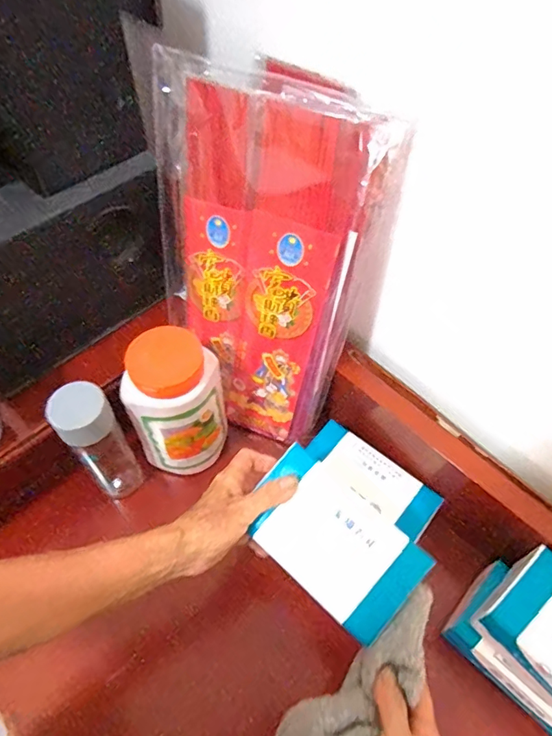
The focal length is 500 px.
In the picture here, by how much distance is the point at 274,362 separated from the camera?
0.568 m

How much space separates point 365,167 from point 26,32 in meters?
0.303

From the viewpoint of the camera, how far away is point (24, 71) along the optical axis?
434 millimetres

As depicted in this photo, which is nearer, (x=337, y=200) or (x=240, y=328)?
(x=337, y=200)

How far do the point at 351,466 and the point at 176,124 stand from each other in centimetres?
39.5

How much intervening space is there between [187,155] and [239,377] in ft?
0.831

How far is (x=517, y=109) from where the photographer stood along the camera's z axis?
68.8 cm

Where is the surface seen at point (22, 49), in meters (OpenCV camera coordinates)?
(-0.214, -0.268, 0.425)

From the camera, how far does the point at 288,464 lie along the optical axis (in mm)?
461

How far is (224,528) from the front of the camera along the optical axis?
1.383ft

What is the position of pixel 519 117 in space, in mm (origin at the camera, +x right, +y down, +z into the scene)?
(334, -344, 692)

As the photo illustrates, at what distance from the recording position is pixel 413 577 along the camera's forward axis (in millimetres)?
421

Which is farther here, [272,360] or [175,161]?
[272,360]

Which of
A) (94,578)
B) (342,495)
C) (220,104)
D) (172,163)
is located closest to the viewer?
(94,578)

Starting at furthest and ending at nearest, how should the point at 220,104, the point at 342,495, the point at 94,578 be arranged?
the point at 342,495 > the point at 220,104 > the point at 94,578

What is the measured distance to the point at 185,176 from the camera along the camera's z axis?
48.2 centimetres

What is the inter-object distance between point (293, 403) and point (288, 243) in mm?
203

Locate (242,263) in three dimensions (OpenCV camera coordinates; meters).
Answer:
(-0.034, -0.106, 0.514)

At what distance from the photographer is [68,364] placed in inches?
23.15

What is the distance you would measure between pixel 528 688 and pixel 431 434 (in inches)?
9.72

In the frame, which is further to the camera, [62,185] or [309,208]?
[62,185]

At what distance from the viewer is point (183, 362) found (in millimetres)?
494

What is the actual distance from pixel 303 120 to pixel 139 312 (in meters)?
0.300
